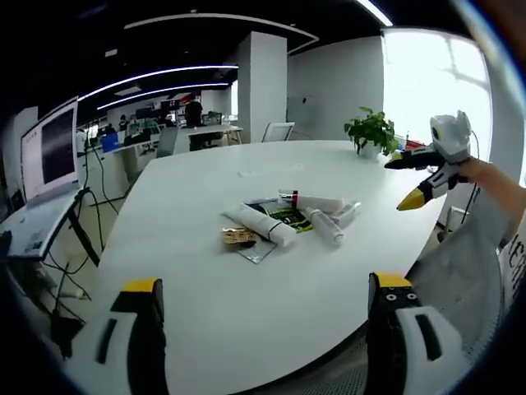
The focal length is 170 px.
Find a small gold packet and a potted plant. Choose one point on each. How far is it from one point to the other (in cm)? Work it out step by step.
Small gold packet: pixel (233, 234), depth ≈ 33.1 cm
Potted plant: pixel (371, 133), depth ≈ 86.8 cm
Gap in the image plane ≈ 84.8 cm
Depth gap = 86.8 - 33.1 = 53.7 cm
Distance = √(gap in the image plane² + depth gap²) = √(84.8² + 53.7²) = 100.4 cm
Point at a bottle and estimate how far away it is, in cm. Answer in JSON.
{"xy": [331, 232], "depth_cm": 31.6}
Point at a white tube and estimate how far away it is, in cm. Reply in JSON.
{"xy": [273, 230], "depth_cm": 31.7}
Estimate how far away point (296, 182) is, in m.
0.59
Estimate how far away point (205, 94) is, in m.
4.98
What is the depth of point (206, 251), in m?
0.30
